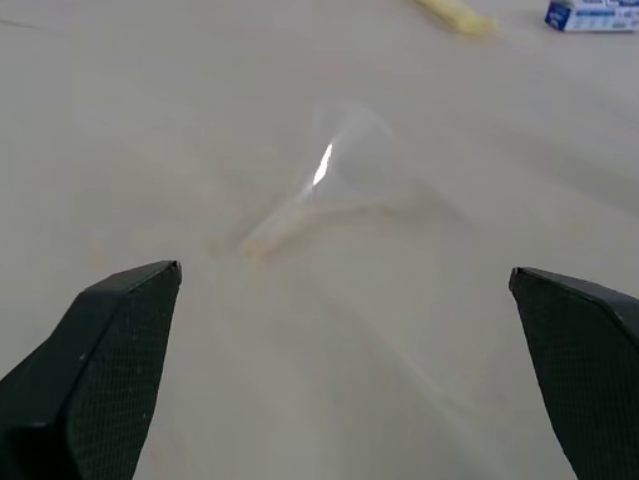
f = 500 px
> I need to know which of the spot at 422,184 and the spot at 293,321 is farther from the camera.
the spot at 422,184
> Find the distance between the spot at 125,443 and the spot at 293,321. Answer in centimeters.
10.8 centimetres
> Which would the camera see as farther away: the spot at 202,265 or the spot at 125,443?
the spot at 202,265
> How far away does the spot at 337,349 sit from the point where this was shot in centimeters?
17.0 centimetres
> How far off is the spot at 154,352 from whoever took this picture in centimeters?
8.4 centimetres
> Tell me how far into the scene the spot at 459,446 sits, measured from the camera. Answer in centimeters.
14.5 centimetres
